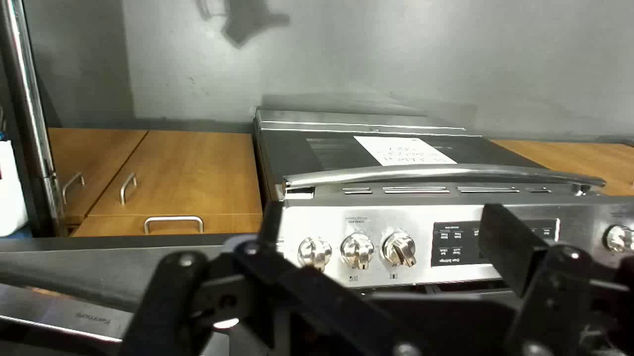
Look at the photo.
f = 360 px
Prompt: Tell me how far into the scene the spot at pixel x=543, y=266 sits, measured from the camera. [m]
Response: 0.107 m

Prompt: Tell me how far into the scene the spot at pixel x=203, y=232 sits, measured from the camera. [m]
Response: 0.677 m

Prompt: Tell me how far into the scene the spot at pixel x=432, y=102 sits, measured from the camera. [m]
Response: 1.520 m

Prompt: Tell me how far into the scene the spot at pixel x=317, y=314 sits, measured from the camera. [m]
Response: 0.081 m

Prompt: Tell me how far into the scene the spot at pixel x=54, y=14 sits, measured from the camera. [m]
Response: 1.120 m

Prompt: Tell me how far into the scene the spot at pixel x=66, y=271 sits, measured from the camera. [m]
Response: 0.565 m

